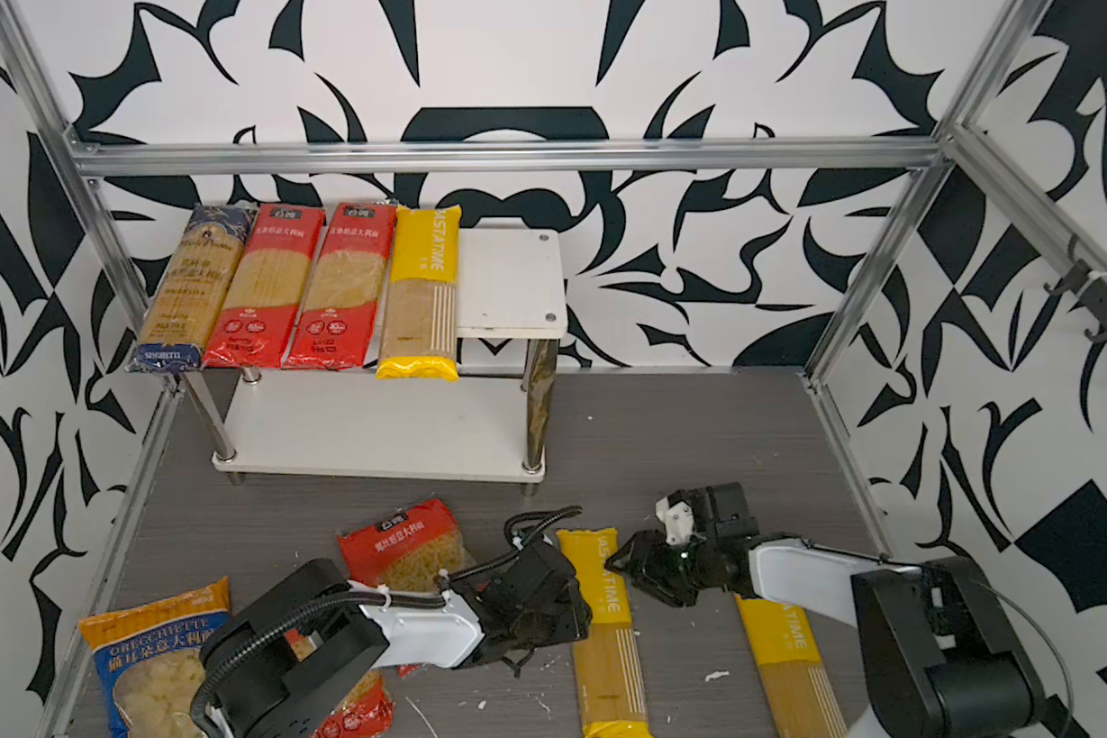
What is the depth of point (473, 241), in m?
0.910
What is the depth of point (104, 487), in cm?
107.2
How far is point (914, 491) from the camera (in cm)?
103.1
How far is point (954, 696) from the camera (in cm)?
47.3
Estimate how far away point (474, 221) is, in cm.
106.7
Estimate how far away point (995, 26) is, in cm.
84.2
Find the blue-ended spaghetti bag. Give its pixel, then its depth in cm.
(187, 296), 80.1 cm
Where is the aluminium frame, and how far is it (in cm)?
(100, 157), 94.6 cm
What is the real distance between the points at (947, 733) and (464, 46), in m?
0.870
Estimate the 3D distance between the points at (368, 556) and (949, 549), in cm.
81.5
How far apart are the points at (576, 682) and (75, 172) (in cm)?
97.8
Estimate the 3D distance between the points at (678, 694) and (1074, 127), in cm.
79.9
